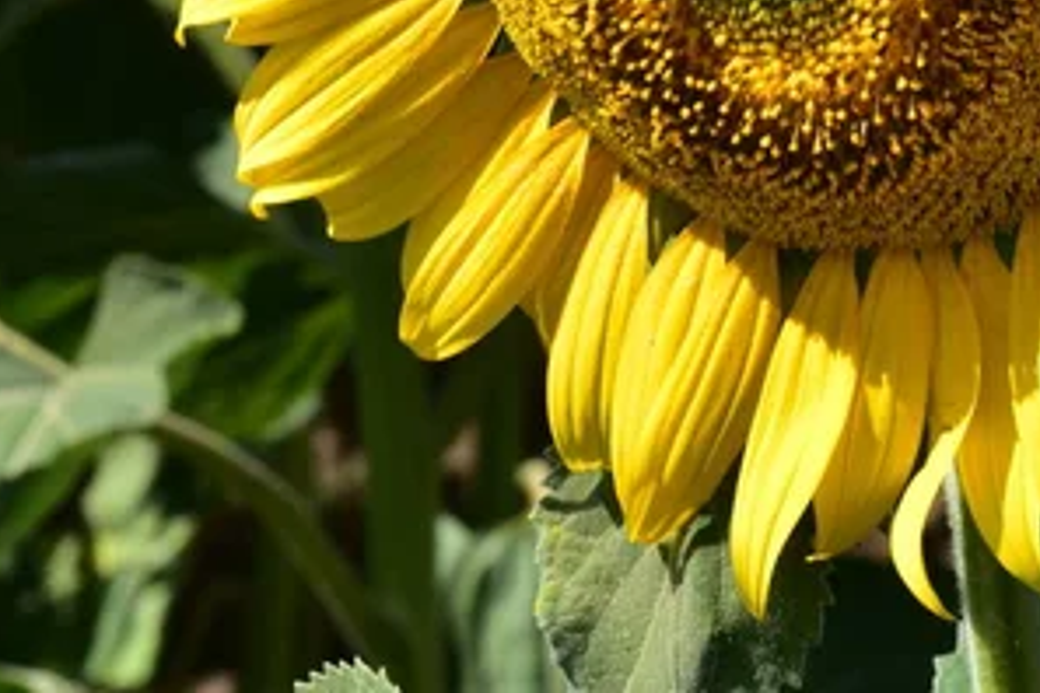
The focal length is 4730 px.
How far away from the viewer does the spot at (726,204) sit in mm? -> 862 mm
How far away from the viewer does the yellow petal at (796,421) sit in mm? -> 848 mm
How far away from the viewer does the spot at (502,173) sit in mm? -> 884 mm
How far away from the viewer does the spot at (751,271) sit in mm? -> 865 mm
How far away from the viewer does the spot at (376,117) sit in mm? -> 888 mm
